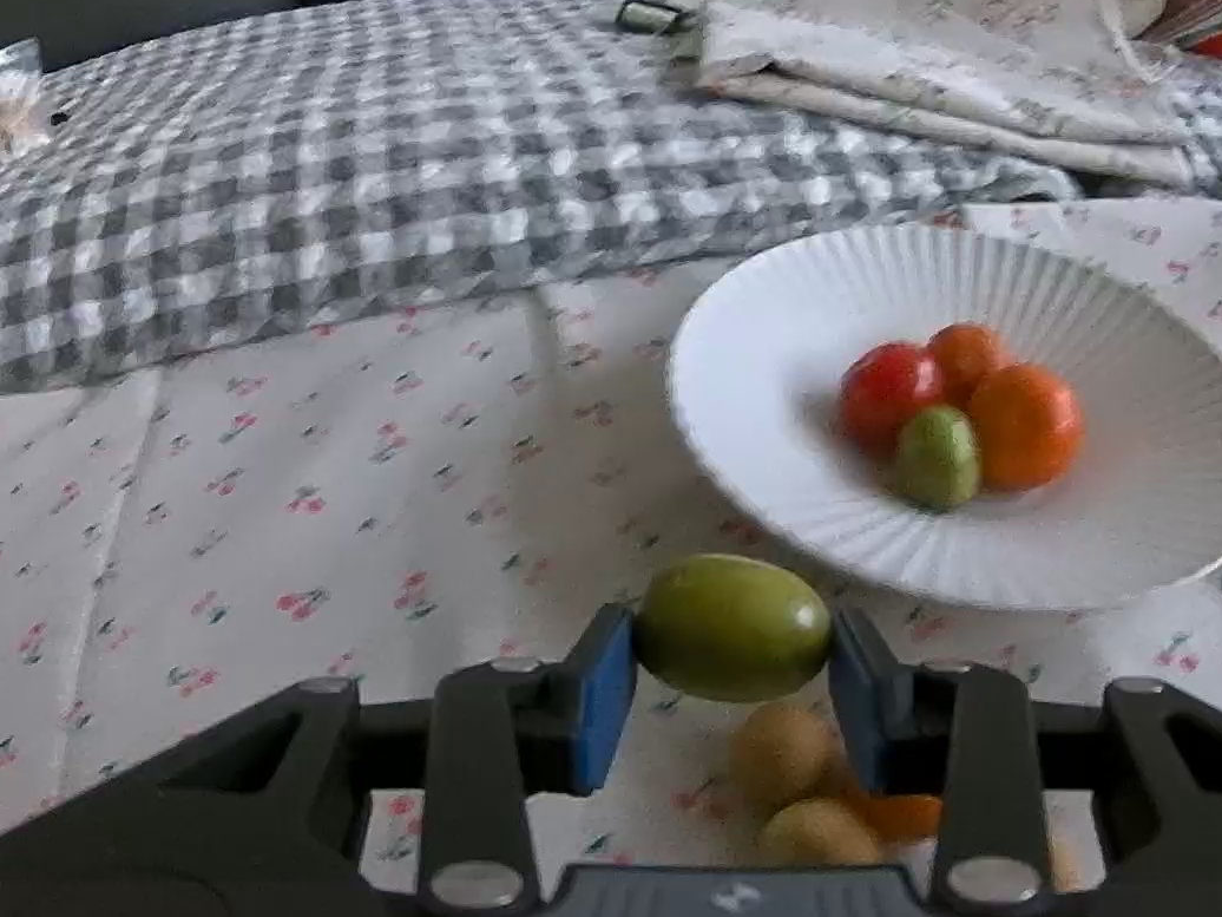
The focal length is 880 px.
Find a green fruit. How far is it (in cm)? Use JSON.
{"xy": [729, 629], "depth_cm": 13.4}
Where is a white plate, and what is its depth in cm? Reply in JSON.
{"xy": [1155, 497], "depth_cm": 27.1}
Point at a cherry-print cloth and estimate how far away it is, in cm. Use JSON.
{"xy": [60, 582], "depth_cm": 25.0}
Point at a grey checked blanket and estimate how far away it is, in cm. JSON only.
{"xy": [237, 182], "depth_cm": 36.8}
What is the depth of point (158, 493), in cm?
28.9
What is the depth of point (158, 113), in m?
0.450
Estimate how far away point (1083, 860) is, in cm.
18.8
